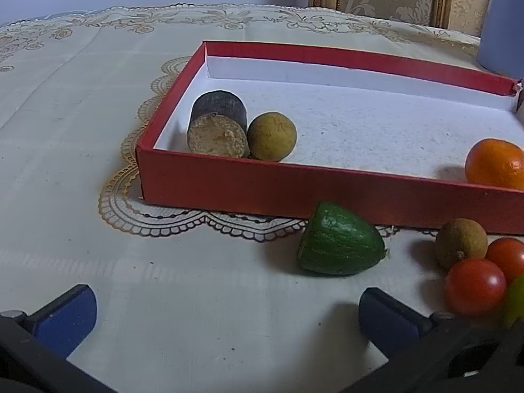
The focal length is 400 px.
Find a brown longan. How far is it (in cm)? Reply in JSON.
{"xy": [460, 242], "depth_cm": 15.6}
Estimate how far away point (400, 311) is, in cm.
10.9
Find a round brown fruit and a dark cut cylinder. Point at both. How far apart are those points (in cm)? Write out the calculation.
Round brown fruit: at (272, 136), depth ≈ 22.0 cm
Dark cut cylinder: at (218, 122), depth ≈ 21.2 cm
Gap across the image ≈ 3.0 cm
Depth gap = 22.0 − 21.2 = 0.8 cm
Total distance = √(gap across the image² + depth gap²) = √(3.0² + 0.8²) = 3.1 cm
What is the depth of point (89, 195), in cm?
21.1
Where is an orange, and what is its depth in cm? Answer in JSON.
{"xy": [498, 165], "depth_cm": 19.1}
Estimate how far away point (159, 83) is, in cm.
34.1
